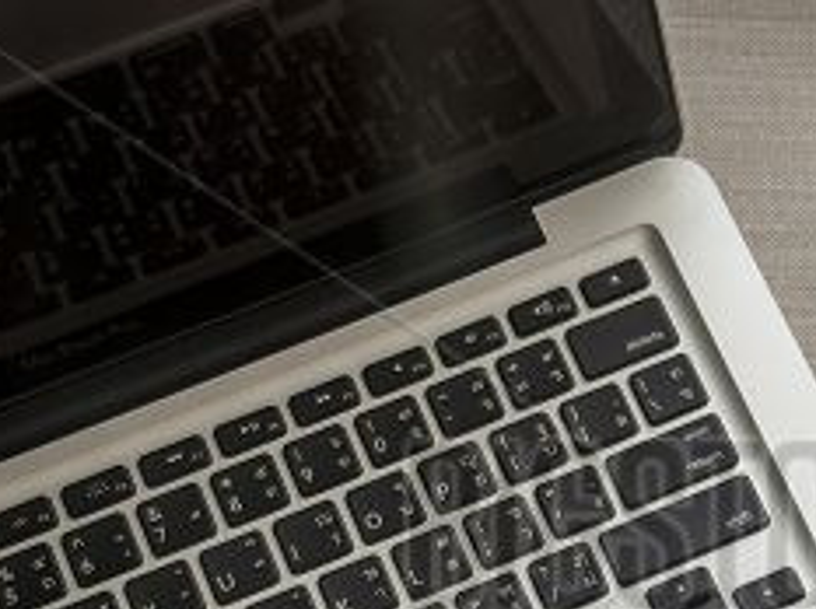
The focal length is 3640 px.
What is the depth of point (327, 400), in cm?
89.8
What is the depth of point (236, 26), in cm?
85.5
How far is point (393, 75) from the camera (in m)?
0.885
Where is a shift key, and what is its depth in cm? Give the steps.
Position in the image: (684, 530)
Opposite edges: (611, 561), (758, 498)
Size in pixels = √((758 − 611)² + (561 − 498)²) = 160 px
Actual size ≈ 3.9 cm
Distance = focal length × actual size ÷ size in pixels = 3640 × 3.9 ÷ 160 = 88.7 cm
